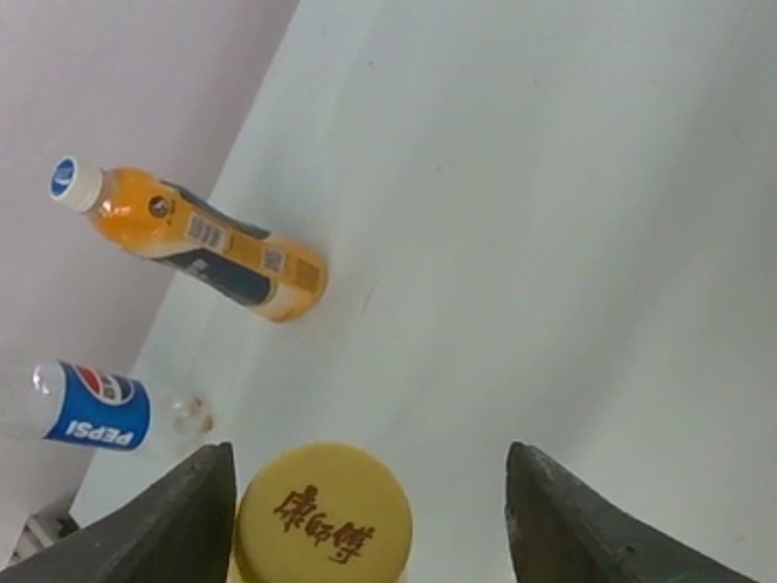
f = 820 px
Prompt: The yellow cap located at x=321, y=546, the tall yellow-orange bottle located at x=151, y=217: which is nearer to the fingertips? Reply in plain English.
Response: Among the yellow cap located at x=321, y=546 and the tall yellow-orange bottle located at x=151, y=217, the end effector's fingertips are closer to the yellow cap.

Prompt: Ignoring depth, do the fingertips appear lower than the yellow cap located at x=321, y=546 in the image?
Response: No.

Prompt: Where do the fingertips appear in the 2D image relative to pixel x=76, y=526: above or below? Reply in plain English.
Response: In the 2D image, the fingertips are above pixel x=76, y=526.

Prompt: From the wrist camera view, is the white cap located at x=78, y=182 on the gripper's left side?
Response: Yes

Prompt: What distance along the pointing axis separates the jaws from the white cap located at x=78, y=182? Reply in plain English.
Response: The axial distance from the jaws to the white cap located at x=78, y=182 is 12.6 inches.

